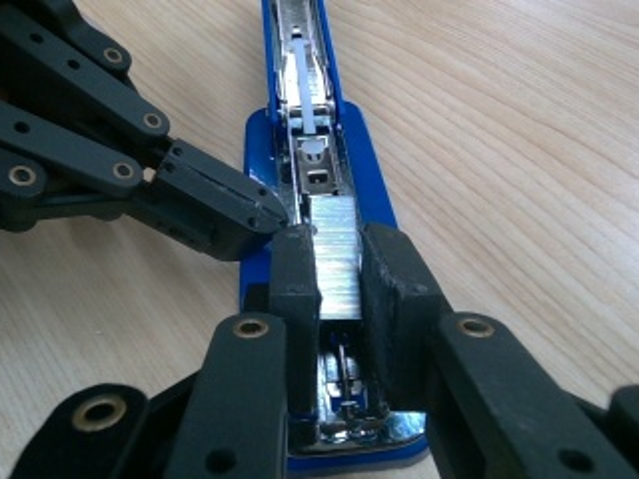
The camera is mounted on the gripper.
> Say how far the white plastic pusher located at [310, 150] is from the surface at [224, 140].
About 61 mm
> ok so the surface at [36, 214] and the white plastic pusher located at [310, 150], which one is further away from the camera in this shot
The white plastic pusher located at [310, 150]
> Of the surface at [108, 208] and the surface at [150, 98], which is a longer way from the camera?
The surface at [150, 98]
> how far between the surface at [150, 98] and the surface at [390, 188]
About 117 mm
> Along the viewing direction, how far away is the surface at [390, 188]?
About 172 mm
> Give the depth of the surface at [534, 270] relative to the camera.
About 155 mm
